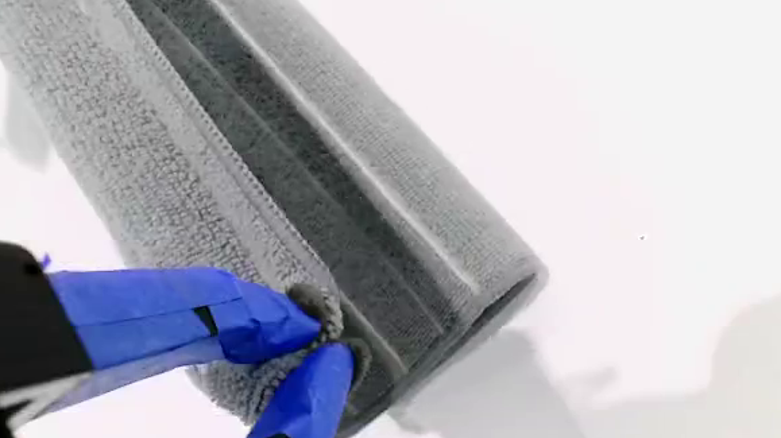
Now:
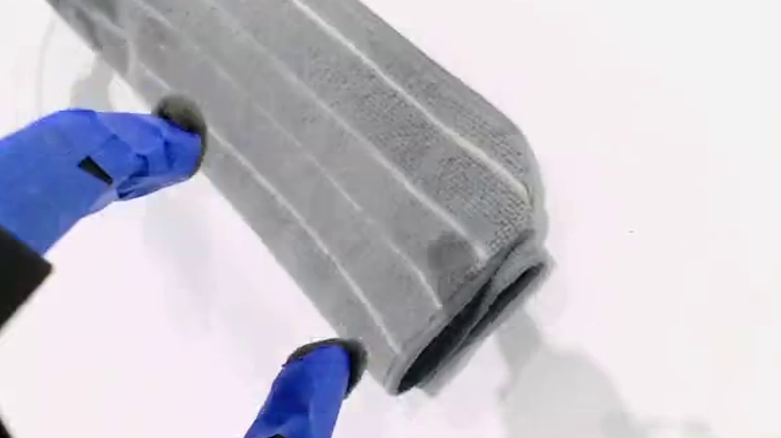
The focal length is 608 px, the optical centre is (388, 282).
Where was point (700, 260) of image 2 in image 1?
[712, 260]
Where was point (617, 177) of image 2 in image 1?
[620, 159]
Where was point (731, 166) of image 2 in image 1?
[756, 153]
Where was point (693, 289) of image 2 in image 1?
[702, 291]
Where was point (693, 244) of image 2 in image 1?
[706, 241]
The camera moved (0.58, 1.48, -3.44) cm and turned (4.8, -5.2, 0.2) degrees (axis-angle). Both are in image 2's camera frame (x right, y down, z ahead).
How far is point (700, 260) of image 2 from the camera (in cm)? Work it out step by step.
Match in image 1: (712, 260)
Lens distortion: small
Without the rotation = (712, 260) rotated by (-4.8, 5.2, -0.2) degrees = (787, 310)
Parallax in x = 787 - 700 = 87 px
Pixels from centre = 787 - 388 = 399 px
Depth = (focal length * move right - pixels from centre * move ahead) / parallax = (608 * 0.58 - 399 * (-3.44)) / 87 = (352.64 - (-1372.56)) / 87 = 1725.2 / 87 = 19.8 cm
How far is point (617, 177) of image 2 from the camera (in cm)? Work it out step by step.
Match in image 1: (620, 159)
Lens distortion: small
Without the rotation = (620, 159) rotated by (-4.8, 5.2, -0.2) degrees = (682, 207)
Parallax in x = 682 - 617 = 65 px
Pixels from centre = 682 - 388 = 294 px
Depth = (focal length * move right - pixels from centre * move ahead) / parallax = (608 * 0.58 - 294 * (-3.44)) / 65 = (352.64 - (-1011.36)) / 65 = 1364 / 65 = 21.0 cm
